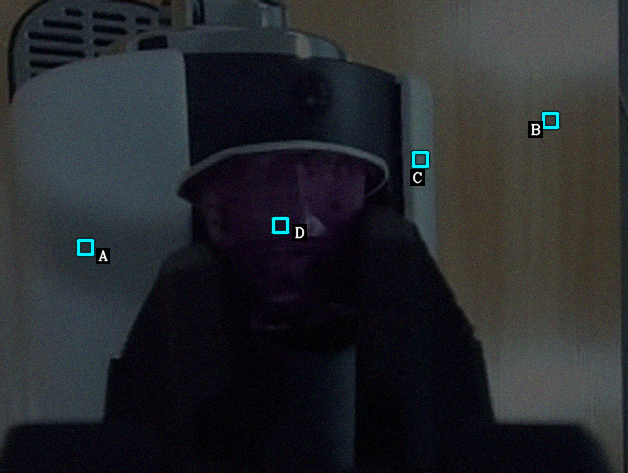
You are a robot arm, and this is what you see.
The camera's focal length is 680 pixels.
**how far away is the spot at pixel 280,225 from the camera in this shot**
Roughly 11.2 cm

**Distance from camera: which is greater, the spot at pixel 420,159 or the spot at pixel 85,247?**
The spot at pixel 420,159

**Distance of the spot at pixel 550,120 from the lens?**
Roughly 46.9 cm

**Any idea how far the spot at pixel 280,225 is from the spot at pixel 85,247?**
Roughly 4.6 cm

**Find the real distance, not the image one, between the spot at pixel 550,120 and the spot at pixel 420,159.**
Roughly 34.5 cm

